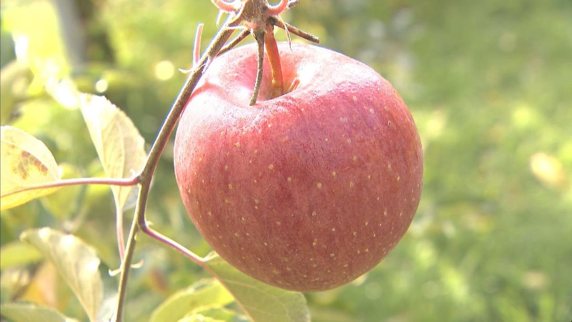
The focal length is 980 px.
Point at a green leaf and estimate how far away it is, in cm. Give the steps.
Pixel: (114, 142)
Endpoints: (94, 95), (132, 192)
Apparent size = sqrt((132 - 94)^2 + (192 - 95)^2) = 104 px
Actual size: about 4.1 cm
Distance = focal length * actual size / apparent size = 980 * 4.1 / 104 = 38.6 cm
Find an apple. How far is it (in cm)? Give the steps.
Pixel: (298, 167)
Endpoints: (188, 101), (404, 230)
Apparent size = sqrt((404 - 188)^2 + (230 - 101)^2) = 252 px
Actual size: about 8.3 cm
Distance = focal length * actual size / apparent size = 980 * 8.3 / 252 = 32.3 cm
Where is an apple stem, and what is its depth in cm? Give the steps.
Pixel: (260, 65)
Endpoints: (254, 103), (260, 31)
Apparent size = sqrt((260 - 254)^2 + (103 - 31)^2) = 72 px
Actual size: about 2.3 cm
Distance = focal length * actual size / apparent size = 980 * 2.3 / 72 = 31.3 cm
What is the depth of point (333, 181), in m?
0.320
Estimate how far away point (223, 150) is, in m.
0.319
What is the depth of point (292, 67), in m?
0.361
